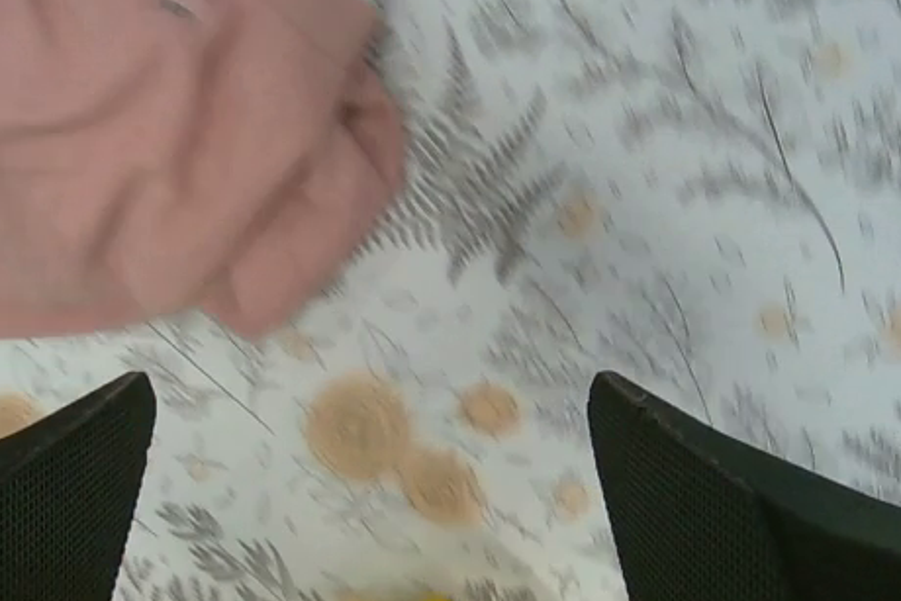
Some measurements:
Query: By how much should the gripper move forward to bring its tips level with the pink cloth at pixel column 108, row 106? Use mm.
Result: 141
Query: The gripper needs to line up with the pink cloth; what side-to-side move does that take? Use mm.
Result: left: 94
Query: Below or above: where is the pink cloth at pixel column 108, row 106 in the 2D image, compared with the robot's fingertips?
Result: above
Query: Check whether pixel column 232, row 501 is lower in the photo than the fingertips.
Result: yes
